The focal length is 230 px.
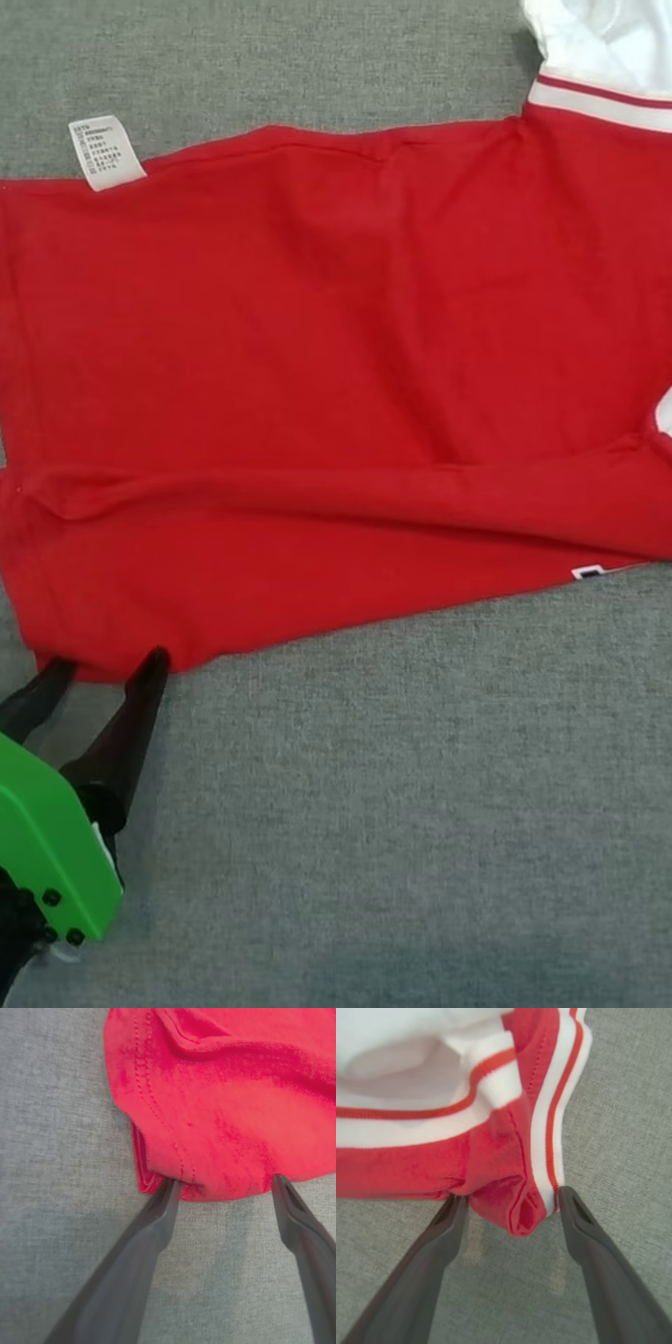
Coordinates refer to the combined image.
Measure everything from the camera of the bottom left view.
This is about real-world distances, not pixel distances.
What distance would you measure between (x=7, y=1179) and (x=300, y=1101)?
5.71 inches

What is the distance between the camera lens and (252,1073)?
0.385 ft

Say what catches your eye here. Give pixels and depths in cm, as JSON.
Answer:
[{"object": "garment", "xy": [246, 1101], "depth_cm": 11.7}]

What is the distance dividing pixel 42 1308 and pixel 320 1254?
0.329 ft

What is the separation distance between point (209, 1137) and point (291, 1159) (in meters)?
0.048

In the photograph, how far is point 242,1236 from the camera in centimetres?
11.1

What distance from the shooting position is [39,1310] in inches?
3.75

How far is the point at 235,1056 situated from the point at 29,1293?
136 mm

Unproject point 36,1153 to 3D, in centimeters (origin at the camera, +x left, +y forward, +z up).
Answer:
(4.9, 9.8, 0.9)

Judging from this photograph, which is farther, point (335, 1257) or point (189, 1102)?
point (189, 1102)

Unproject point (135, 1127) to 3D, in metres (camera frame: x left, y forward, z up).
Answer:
(0.014, 0.105, 0.021)

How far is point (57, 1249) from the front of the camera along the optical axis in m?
0.097

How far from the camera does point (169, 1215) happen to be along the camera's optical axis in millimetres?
86

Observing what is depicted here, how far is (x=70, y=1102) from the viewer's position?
10.1 cm

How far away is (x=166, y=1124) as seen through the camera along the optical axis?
0.106m

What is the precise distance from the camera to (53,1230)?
9.7cm
